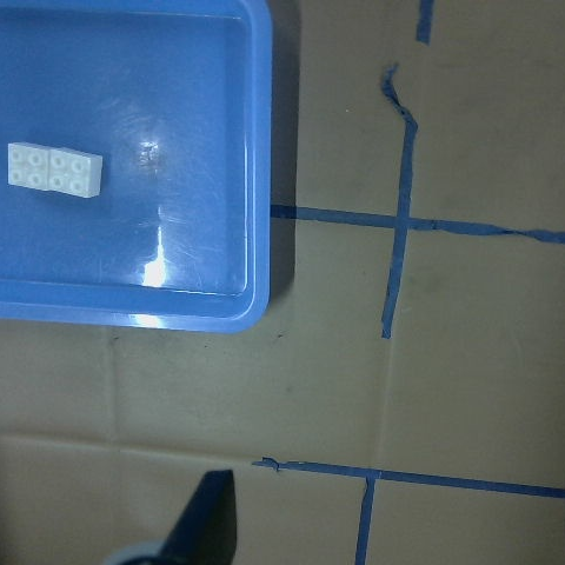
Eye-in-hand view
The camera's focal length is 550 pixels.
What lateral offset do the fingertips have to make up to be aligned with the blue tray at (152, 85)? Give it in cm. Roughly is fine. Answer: Maybe 17 centimetres to the left.
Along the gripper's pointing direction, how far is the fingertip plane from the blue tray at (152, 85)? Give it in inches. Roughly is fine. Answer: Close to 11 inches.
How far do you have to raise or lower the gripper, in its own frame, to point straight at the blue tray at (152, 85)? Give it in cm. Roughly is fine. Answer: The gripper should go 18 centimetres up.
